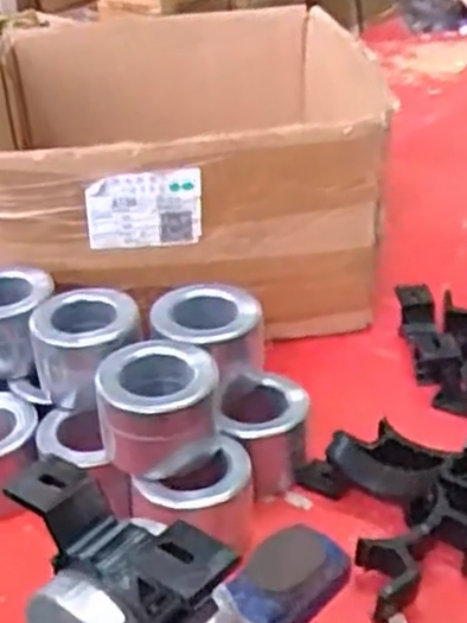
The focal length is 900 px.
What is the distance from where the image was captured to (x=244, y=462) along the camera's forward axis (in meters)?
0.53

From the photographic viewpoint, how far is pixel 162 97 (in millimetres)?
1013

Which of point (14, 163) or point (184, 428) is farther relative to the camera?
point (14, 163)

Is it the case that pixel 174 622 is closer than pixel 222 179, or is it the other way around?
pixel 174 622

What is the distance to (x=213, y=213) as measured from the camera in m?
0.64

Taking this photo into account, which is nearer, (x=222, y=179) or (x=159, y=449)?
(x=159, y=449)

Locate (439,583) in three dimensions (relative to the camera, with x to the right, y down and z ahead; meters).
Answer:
(0.114, 0.152, 0.505)

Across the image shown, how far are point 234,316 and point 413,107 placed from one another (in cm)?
71.8

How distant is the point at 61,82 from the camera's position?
999 millimetres

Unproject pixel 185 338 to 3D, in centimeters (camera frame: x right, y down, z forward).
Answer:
(-3.0, 1.7, 56.0)

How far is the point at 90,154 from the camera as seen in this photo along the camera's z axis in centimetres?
62.0

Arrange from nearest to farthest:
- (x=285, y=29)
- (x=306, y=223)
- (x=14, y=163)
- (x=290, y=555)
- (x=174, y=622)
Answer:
(x=174, y=622) < (x=290, y=555) < (x=14, y=163) < (x=306, y=223) < (x=285, y=29)

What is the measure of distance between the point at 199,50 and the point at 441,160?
0.30 meters

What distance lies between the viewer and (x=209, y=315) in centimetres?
58.2

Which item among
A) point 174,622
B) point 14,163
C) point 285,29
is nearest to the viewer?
point 174,622

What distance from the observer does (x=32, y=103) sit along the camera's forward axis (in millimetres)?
1034

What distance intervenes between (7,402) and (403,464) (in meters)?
0.26

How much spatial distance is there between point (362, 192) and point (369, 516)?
0.24m

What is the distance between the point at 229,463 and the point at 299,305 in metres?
0.21

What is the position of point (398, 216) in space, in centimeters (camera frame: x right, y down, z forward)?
(15.8, -9.1, 87.7)

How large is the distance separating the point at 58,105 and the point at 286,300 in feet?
1.54

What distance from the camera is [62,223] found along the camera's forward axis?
2.106 feet

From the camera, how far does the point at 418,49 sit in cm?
140.3
